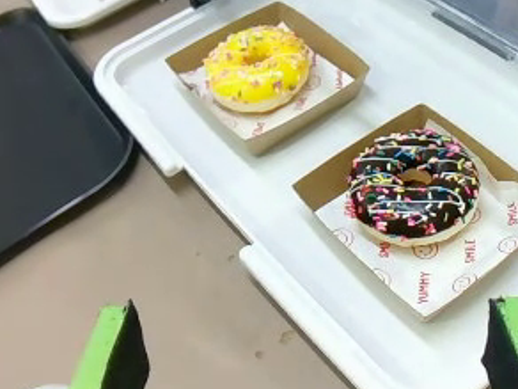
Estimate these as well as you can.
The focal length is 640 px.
<question>The sprinkled chocolate donut at pixel (412, 183) width?
1) 3 cm
2) 16 cm
3) 9 cm
4) 5 cm</question>
<answer>3) 9 cm</answer>
<question>Tell me how wide the yellow donut at pixel (258, 68) is.
1) 9 cm
2) 18 cm
3) 37 cm</question>
<answer>1) 9 cm</answer>
<question>How much distance separates the camera from the white tray at pixel (415, 366)?
1) 58 cm
2) 87 cm
3) 131 cm
4) 38 cm</question>
<answer>4) 38 cm</answer>
